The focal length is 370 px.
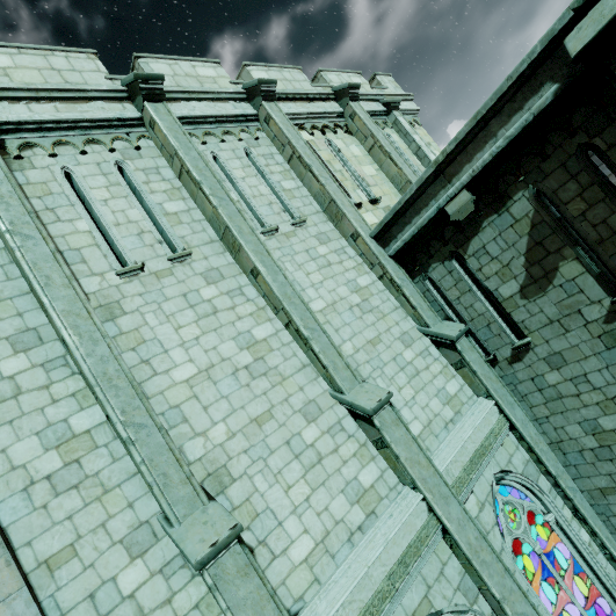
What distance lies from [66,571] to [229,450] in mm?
2291

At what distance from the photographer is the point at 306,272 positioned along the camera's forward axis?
28.1 feet

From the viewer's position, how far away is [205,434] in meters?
5.78

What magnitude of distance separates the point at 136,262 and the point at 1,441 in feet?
11.1

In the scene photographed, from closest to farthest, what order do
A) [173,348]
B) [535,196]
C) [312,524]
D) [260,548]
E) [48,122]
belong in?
1. [260,548]
2. [312,524]
3. [173,348]
4. [535,196]
5. [48,122]

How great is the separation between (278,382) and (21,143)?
636 centimetres

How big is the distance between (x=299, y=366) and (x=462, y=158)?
17.0 feet

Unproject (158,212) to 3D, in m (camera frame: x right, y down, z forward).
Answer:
(-2.99, -1.90, 7.68)

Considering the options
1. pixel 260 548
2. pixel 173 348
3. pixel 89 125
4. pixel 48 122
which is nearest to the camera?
pixel 260 548

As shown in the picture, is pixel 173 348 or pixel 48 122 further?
pixel 48 122

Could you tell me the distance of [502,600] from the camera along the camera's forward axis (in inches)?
230

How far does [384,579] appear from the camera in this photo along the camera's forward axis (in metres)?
5.33

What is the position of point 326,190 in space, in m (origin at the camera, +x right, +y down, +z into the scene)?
(0.50, -3.00, 9.63)

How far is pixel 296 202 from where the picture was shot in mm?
9690

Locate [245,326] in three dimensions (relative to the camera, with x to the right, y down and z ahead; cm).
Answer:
(-118, 36, 714)

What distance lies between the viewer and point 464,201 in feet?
24.9

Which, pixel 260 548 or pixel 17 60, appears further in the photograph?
pixel 17 60

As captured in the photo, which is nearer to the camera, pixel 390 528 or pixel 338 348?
pixel 390 528

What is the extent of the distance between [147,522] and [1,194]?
17.5ft

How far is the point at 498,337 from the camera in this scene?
8280mm

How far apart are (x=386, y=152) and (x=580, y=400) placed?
8896 mm

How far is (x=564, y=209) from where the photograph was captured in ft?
21.5

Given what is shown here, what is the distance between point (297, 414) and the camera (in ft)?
21.5
